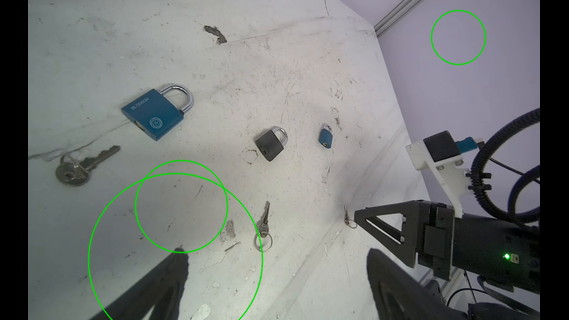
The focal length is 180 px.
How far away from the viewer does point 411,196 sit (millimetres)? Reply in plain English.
Roughly 461 millimetres from the viewpoint.

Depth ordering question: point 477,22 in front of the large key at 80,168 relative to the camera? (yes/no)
No.

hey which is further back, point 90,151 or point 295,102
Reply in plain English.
Point 295,102 is farther.

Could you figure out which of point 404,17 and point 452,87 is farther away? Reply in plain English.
That's point 404,17.

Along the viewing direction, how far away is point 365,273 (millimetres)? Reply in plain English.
The camera is 295 millimetres from point 365,273.

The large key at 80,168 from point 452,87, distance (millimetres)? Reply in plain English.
My estimate is 797 millimetres.

